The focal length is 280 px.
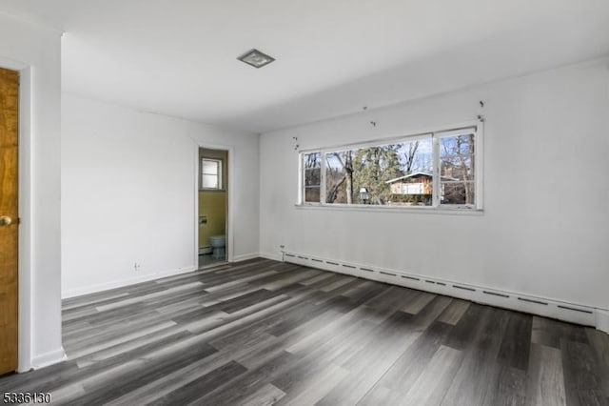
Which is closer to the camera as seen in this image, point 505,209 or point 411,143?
point 505,209

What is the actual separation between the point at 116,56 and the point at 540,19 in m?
3.39

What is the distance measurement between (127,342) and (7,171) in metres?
1.57

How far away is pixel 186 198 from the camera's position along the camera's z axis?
467cm

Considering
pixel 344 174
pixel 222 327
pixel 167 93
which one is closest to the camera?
pixel 222 327

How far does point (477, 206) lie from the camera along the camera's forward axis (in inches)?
130

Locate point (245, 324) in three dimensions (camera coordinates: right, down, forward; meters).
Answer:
(-0.56, 1.17, 2.74)

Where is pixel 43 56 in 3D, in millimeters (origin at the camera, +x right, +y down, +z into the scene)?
(-1912, -1069, 2086)

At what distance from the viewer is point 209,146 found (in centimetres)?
497

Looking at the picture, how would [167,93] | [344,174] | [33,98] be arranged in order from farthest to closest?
1. [344,174]
2. [167,93]
3. [33,98]

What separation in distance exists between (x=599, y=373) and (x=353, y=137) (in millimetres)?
3522

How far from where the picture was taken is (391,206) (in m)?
4.04

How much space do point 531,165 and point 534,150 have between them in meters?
0.16

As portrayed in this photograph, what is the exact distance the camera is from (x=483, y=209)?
3227 mm

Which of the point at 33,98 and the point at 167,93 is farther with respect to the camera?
the point at 167,93

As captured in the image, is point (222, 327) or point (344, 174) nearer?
point (222, 327)

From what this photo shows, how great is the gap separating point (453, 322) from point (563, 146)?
2.03 meters

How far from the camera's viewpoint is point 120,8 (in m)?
1.92

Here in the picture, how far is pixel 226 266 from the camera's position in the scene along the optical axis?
4992 millimetres

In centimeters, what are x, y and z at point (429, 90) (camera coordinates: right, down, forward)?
(147, -132, 334)

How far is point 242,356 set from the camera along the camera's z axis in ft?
7.19

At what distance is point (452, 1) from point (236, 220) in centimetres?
451

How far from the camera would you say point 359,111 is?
4.20 metres
